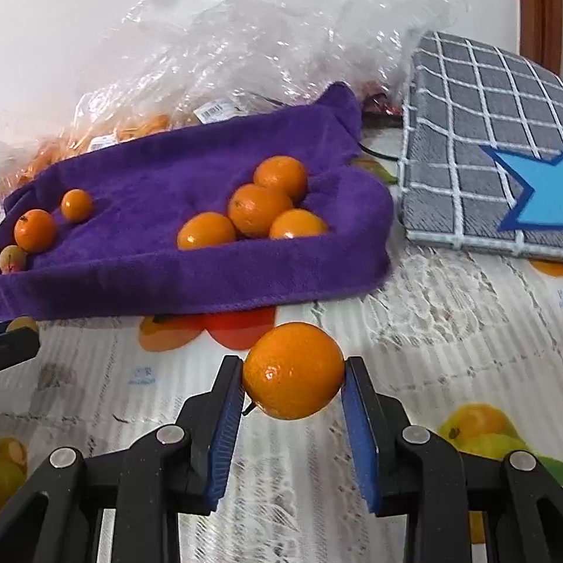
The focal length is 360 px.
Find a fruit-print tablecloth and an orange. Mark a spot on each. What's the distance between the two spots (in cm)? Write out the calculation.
Fruit-print tablecloth: at (548, 358), depth ≈ 14.7 cm
Orange: at (293, 370), depth ≈ 11.0 cm
Offset in the image plane ≈ 13.1 cm
Depth offset = 14.7 − 11.0 = 3.7 cm
Total distance = √(offset in the image plane² + depth offset²) = √(13.1² + 3.7²) = 13.6 cm
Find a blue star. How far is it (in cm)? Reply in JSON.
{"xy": [536, 171], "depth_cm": 22.8}
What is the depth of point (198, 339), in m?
0.190
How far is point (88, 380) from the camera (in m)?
0.178
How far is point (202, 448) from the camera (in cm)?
7.5
